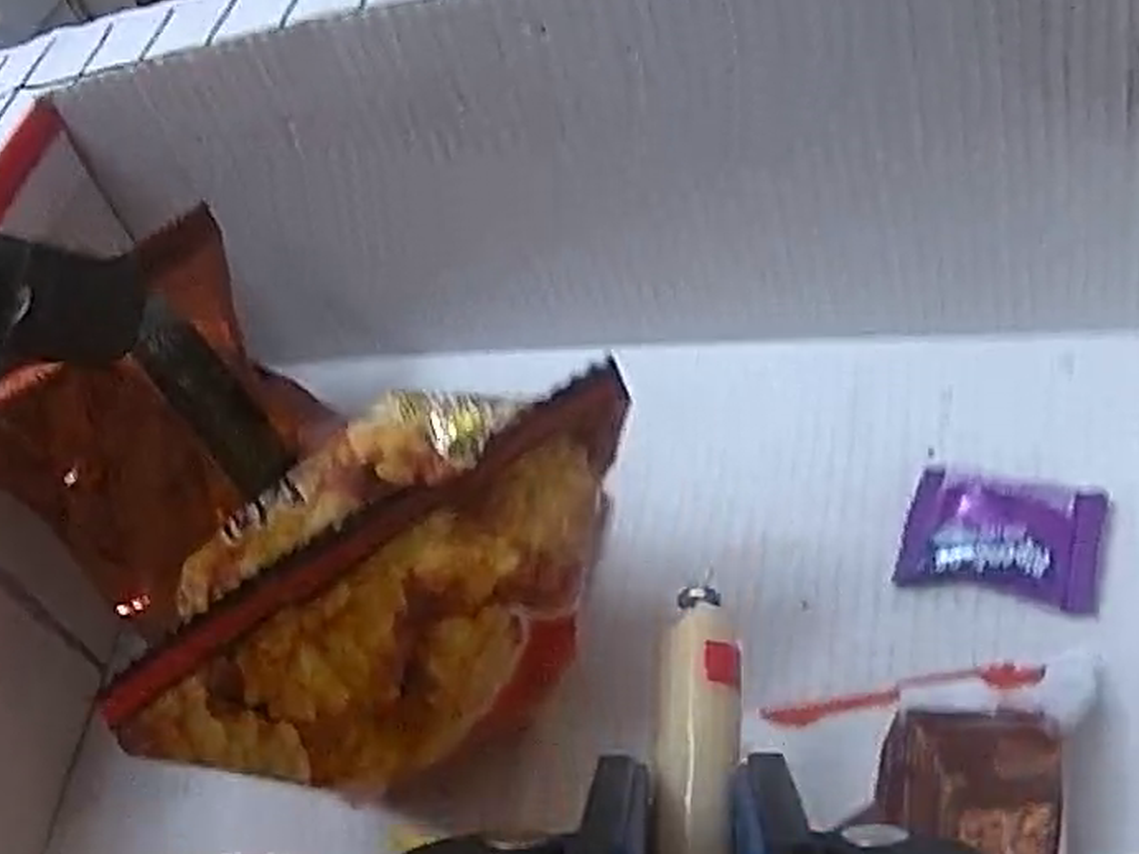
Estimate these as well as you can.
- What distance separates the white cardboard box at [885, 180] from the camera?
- about 250 mm
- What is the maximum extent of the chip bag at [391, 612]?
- about 94 mm
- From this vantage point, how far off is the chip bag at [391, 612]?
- about 199 mm
